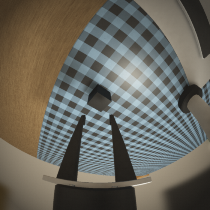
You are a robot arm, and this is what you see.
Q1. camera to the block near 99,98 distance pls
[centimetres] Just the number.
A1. 16.7

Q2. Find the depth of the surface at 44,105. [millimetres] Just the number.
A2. 1270

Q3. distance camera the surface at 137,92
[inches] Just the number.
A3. 7.8

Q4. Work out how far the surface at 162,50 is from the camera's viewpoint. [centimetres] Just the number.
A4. 14.1

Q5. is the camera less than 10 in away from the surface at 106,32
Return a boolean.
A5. true

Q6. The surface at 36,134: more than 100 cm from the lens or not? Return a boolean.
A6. true

